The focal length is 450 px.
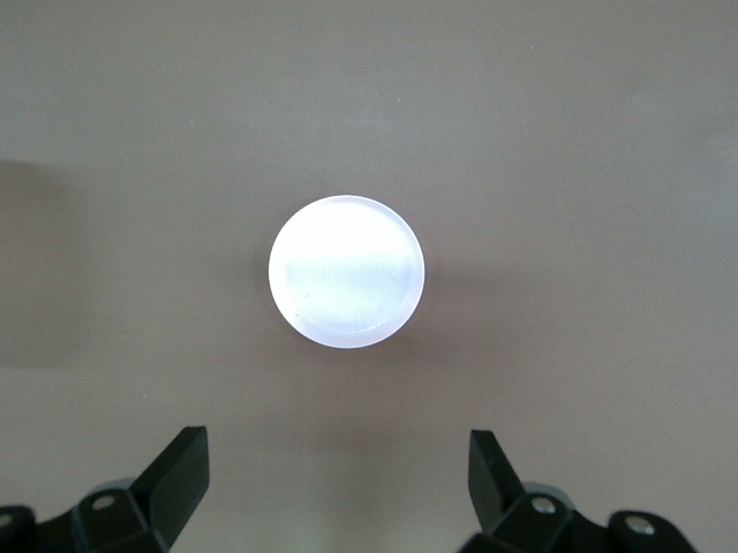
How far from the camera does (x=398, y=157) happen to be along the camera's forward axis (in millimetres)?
526

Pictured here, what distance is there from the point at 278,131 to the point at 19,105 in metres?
0.300

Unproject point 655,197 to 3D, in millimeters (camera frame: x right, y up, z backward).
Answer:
(344, 98, -536)

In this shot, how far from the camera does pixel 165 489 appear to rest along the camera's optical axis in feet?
0.388

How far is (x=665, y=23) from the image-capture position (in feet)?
1.639

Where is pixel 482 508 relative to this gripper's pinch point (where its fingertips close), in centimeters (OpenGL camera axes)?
(4.3, -0.7, 3.6)

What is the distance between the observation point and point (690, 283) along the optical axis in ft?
1.827

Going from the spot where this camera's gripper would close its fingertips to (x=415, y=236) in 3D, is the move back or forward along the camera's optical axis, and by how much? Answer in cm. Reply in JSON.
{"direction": "forward", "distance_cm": 36.3}

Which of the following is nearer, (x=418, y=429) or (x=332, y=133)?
(x=332, y=133)

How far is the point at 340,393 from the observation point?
22.90 inches

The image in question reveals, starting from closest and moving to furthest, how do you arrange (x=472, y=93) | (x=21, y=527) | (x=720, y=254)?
(x=21, y=527)
(x=472, y=93)
(x=720, y=254)

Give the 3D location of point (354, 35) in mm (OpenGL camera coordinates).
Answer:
(-19, 275, -500)

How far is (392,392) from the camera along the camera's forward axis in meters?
0.582

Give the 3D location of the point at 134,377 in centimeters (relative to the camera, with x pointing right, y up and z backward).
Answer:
(-30.8, -12.9, -57.5)

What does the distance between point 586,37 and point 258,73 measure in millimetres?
375

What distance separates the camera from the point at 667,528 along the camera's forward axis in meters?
0.095

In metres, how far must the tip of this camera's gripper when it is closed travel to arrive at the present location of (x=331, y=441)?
0.461

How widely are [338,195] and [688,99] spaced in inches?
16.70

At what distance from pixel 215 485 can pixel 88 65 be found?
0.548 m

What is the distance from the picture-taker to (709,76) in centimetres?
51.0

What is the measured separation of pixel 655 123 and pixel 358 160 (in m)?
0.353

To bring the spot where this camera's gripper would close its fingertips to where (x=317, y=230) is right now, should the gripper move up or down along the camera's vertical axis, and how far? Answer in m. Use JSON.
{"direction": "up", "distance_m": 0.116}

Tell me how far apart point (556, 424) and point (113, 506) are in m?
0.592

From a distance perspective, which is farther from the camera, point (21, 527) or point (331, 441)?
point (331, 441)

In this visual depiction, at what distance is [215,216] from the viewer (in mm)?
537

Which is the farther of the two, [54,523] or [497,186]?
[497,186]

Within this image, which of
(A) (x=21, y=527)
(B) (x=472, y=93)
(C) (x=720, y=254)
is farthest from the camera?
(C) (x=720, y=254)
